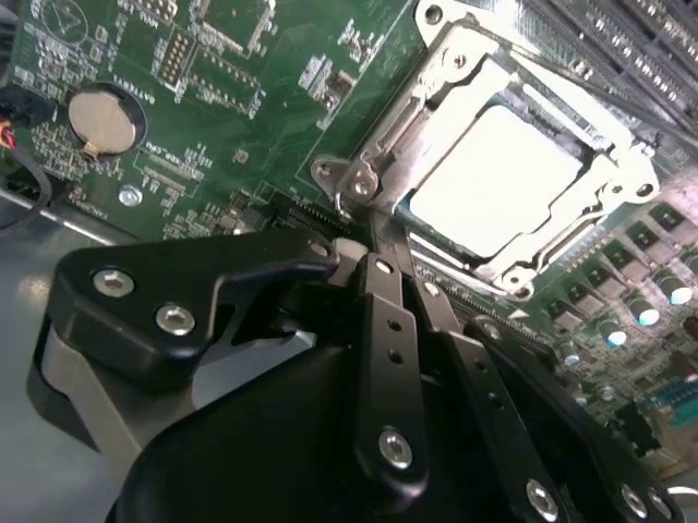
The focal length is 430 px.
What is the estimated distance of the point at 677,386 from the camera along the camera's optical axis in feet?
0.675

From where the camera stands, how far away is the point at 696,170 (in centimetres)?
14.4

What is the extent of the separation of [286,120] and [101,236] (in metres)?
0.083

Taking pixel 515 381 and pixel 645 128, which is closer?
pixel 515 381

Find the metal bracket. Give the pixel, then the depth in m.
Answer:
(458,49), 0.120 m

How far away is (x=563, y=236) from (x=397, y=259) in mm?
68

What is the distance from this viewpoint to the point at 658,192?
149 millimetres

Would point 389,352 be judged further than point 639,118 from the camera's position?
No

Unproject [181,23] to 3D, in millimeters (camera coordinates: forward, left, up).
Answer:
(122, 47, 67)

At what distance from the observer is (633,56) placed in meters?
0.122

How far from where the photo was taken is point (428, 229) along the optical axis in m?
0.155

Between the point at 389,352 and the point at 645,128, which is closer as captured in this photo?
the point at 389,352

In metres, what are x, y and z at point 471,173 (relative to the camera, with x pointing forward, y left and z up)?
(0.139, -0.040, 0.028)

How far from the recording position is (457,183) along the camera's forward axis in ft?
0.462

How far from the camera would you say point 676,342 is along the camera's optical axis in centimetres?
19.2

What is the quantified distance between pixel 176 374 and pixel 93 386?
0.042 feet

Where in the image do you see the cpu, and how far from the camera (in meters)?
[497,179], 0.139 meters

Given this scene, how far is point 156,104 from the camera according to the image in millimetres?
135

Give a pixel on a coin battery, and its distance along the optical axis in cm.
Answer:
(104,120), 13.2 cm

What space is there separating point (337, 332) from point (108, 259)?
0.168ft
